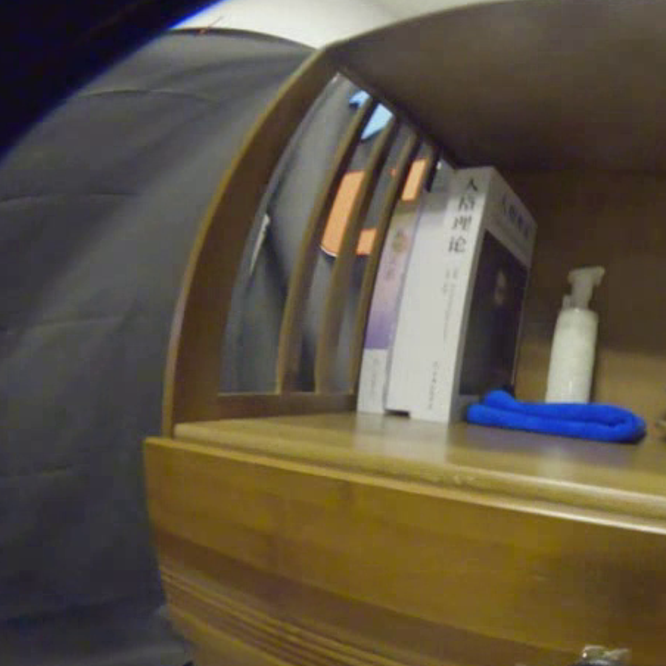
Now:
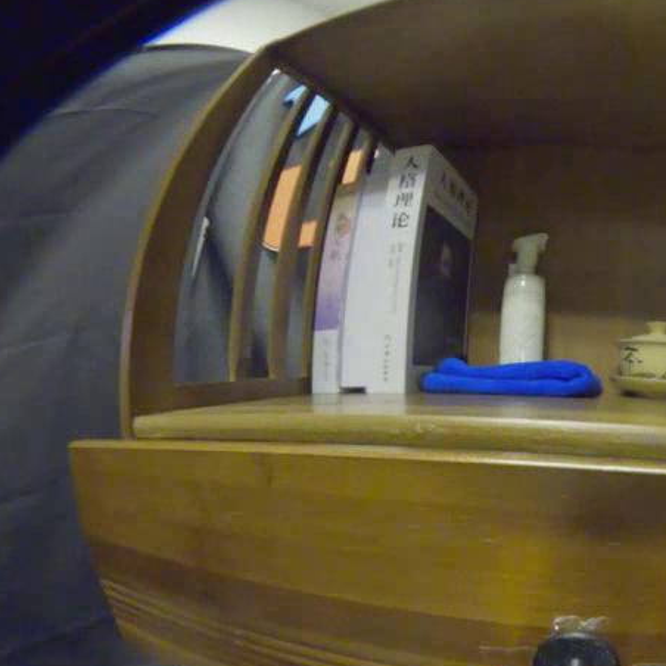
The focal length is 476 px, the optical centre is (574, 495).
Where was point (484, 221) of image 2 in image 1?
[541, 248]
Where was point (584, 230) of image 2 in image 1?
[641, 264]
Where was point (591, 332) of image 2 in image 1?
[640, 370]
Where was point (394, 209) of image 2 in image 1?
[451, 233]
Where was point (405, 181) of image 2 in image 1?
[465, 204]
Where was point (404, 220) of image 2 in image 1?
[461, 245]
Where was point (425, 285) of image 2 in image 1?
[477, 312]
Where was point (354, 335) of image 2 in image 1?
[403, 358]
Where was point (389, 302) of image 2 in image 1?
[440, 328]
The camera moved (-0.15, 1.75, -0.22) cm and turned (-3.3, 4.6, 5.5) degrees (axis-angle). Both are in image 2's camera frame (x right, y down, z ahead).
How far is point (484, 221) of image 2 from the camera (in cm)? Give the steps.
Same point in image 1: (541, 248)
Lens distortion: too large to triangulate
Estimated depth ~ 46.3 cm
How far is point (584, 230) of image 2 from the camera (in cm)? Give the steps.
Same point in image 1: (641, 264)
Lens distortion: too large to triangulate
Estimated depth ~ 46.1 cm
